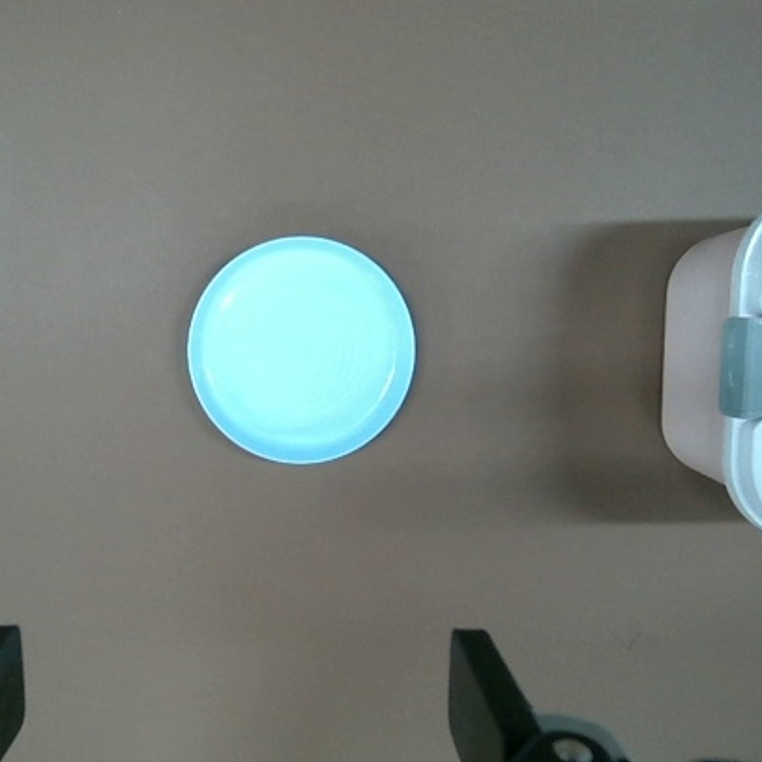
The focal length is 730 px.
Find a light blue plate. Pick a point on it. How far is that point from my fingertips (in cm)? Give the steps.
Where the fingertips would meet: pixel (235, 669), depth ≈ 16.4 cm
Light blue plate: pixel (302, 345), depth ≈ 60.0 cm
Ahead = object depth − fingertip depth = 60.0 − 16.4 = 43.6 cm
Right of the fingertips ≈ 2.8 cm
Down from the fingertips ≈ -10.4 cm
Distance = √(ahead² + right² + down²) = √(43.6² + 2.8² + (-10.4)²) = 44.9 cm
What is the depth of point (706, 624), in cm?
63.9
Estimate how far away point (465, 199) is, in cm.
59.5
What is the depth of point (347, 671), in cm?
64.2
